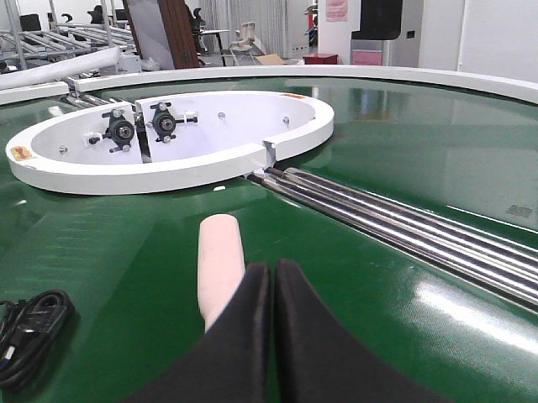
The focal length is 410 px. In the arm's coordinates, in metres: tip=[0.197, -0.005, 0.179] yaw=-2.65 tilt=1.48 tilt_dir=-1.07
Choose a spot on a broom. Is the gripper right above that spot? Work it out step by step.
Broom: pixel (218, 255)
Spot straight below the gripper: below the image
Gap right in the image ~ -0.045 m
Gap up in the image ~ 0.190 m
Image right, in the arm's axes = (cos(yaw), sin(yaw)) = (cos(-2.65), sin(-2.65)) = (-0.882, -0.472)
Image up, in the arm's axes = (-sin(yaw), cos(yaw)) = (0.472, -0.882)
Move = gap right * image right + gap up * image up = -0.045 * (-0.882, -0.472) + 0.190 * (0.472, -0.882) = (0.129, -0.146) m
Goal = tip + move = (0.197, -0.005) + (0.129, -0.146) = (0.326, -0.151) m
Distance to move = sqrt(0.129**2 + (-0.146)**2) = 0.195 m
Lined up (within 0.02 m)? 0.195 >= 0.02, so no
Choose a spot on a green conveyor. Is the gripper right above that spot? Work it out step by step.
Green conveyor: pixel (125, 243)
Spot straight below the gripper: below the image
Gap right in the image ~ -0.172 m
Gap up in the image ~ 0.314 m
Image right, in the arm's axes = (cos(yaw), sin(yaw)) = (cos(-2.65), sin(-2.65)) = (-0.882, -0.472)
Image up, in the arm's axes = (-sin(yaw), cos(yaw)) = (0.472, -0.882)
Move = gap right * image right + gap up * image up = -0.172 * (-0.882, -0.472) + 0.314 * (0.472, -0.882) = (0.300, -0.196) m
Goal = tip + move = (0.197, -0.005) + (0.300, -0.196) = (0.497, -0.201) m
Distance to move = sqrt(0.300**2 + (-0.196)**2) = 0.358 m
Lined up (within 0.02 m)? 0.358 >= 0.02, so no
